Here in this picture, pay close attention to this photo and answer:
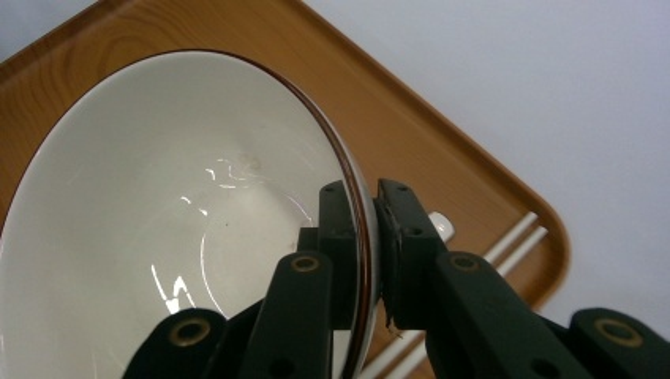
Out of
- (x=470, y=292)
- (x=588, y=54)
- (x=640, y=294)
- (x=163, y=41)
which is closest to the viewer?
(x=470, y=292)

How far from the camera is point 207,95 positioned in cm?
13.4

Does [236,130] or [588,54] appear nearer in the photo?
[236,130]

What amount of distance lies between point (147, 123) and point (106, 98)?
0.77 inches

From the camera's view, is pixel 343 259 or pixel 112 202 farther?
pixel 112 202

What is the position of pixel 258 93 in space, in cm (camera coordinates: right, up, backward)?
(-2.6, 3.3, -11.8)

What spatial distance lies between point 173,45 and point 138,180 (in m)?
0.15

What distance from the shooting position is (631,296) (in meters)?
0.17

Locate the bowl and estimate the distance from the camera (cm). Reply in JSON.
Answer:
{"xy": [157, 220], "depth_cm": 17.4}

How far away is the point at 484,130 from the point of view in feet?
0.71

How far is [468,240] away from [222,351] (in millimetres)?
165

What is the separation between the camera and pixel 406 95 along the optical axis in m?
0.22

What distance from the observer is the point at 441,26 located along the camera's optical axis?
0.25m

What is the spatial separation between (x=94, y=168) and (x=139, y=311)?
2.84 inches

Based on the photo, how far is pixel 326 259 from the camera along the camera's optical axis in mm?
71

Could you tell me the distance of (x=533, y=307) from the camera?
16.9 cm

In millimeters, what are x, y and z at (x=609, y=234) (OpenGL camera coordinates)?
(151, -25, -187)

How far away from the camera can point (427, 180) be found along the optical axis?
0.21 meters
